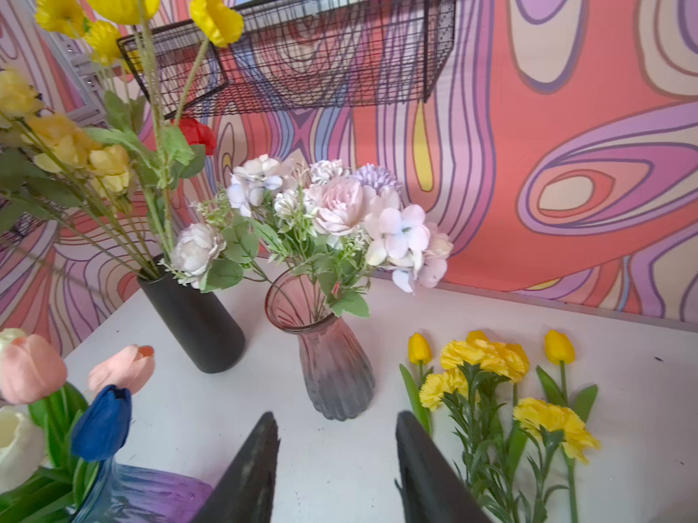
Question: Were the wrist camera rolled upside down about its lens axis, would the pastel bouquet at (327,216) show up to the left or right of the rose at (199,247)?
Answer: left

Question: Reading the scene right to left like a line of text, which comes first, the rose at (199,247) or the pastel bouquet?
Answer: the pastel bouquet

